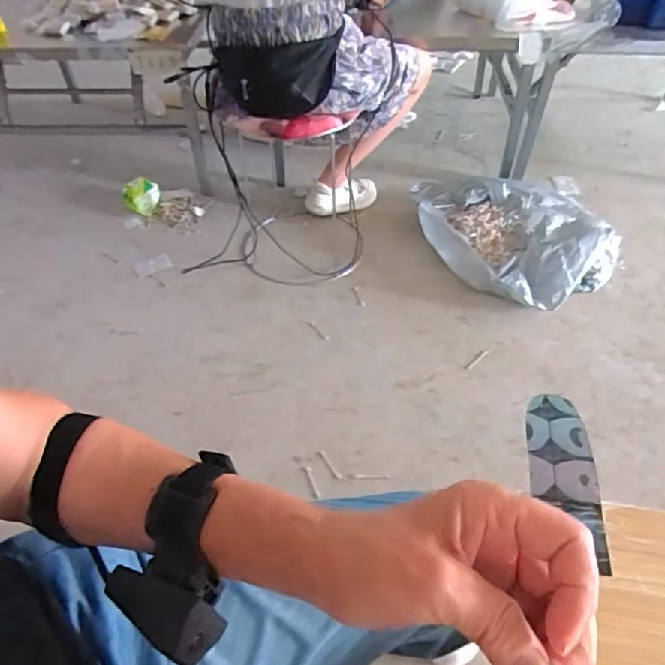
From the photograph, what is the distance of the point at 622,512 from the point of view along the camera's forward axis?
0.482 m

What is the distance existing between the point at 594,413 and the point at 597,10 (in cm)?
107.7

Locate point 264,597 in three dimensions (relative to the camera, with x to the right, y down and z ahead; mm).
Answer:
(-51, 200, 408)

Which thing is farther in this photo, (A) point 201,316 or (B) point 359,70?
(A) point 201,316

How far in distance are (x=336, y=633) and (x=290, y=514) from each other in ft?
0.704

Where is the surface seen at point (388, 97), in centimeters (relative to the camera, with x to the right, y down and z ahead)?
(13.7, -57.8, 132.9)

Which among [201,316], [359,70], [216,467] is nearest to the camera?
[216,467]

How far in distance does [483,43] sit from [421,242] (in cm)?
54.1

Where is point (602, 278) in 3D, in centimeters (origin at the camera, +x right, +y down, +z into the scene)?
(71.5, -14.2, 143.4)

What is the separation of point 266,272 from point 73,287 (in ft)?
1.693

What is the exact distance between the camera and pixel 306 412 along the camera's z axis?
1.208 metres

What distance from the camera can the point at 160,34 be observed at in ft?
4.946

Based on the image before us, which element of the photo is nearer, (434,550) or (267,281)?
(434,550)

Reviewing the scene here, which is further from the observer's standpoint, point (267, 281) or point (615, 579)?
point (267, 281)

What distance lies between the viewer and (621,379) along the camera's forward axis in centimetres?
122.0

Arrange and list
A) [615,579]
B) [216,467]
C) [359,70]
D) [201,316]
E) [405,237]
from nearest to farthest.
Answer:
1. [216,467]
2. [615,579]
3. [359,70]
4. [201,316]
5. [405,237]

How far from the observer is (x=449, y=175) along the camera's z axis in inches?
69.72

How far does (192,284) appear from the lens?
146.0 cm

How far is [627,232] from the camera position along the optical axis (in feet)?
5.187

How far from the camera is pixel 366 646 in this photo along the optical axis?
1.484ft

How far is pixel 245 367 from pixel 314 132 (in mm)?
565

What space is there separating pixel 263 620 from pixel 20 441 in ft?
0.720

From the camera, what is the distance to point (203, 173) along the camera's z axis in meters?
1.840
